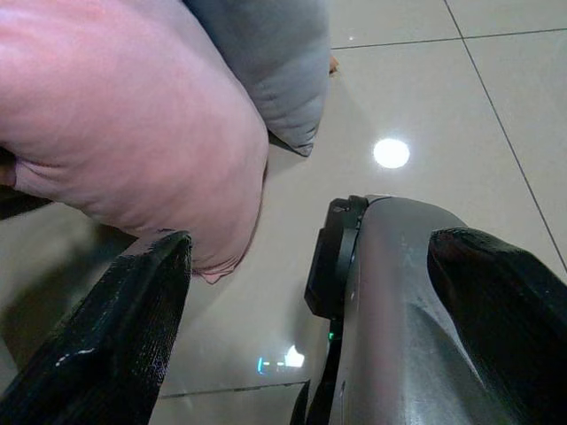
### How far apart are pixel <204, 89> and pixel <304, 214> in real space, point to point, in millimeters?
Approximately 232 millimeters.

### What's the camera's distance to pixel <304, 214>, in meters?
Around 0.512 meters.

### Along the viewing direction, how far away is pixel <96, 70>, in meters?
About 0.253 meters.

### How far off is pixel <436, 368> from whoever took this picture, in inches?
The camera is 4.1 inches from pixel <436, 368>.

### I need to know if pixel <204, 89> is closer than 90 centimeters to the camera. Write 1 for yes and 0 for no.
1

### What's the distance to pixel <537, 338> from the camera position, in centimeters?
Looks like 6.4 centimeters.

